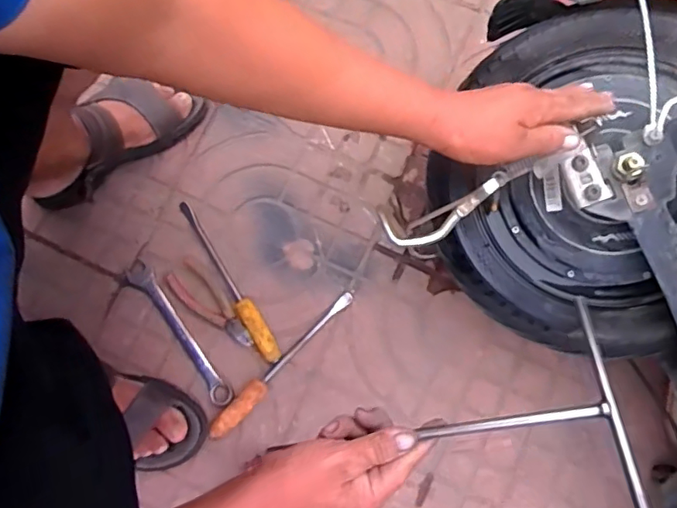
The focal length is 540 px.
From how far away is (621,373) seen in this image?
742mm

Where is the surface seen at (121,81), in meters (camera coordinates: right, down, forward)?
(-0.304, -0.241, 0.754)

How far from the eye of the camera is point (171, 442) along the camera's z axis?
0.70m

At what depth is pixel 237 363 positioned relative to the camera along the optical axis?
743 millimetres

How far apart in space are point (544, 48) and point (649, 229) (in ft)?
0.74

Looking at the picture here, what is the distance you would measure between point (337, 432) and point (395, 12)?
639 mm

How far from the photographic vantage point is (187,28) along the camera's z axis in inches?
13.44

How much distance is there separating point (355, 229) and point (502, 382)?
0.29 metres

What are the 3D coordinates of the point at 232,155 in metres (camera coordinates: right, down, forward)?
(-0.156, -0.146, 0.796)

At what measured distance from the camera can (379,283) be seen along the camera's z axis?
0.76 meters

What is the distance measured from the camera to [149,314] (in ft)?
2.49

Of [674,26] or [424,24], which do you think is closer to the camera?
[674,26]

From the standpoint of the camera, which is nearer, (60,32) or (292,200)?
(60,32)

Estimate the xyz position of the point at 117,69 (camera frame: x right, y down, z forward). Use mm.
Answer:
(-144, -121, 352)

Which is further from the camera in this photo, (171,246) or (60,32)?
(171,246)

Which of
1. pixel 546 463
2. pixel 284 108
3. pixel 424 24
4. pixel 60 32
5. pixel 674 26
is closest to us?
pixel 60 32

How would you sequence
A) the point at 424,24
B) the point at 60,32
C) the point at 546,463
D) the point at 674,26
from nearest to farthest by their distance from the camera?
1. the point at 60,32
2. the point at 674,26
3. the point at 546,463
4. the point at 424,24

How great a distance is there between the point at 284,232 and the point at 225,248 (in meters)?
0.09

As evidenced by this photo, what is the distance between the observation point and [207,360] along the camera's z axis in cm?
74.7

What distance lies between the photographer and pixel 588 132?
490mm

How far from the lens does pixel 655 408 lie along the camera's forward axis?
70.9cm

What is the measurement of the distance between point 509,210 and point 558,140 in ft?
0.39

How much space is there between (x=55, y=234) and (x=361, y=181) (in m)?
0.45
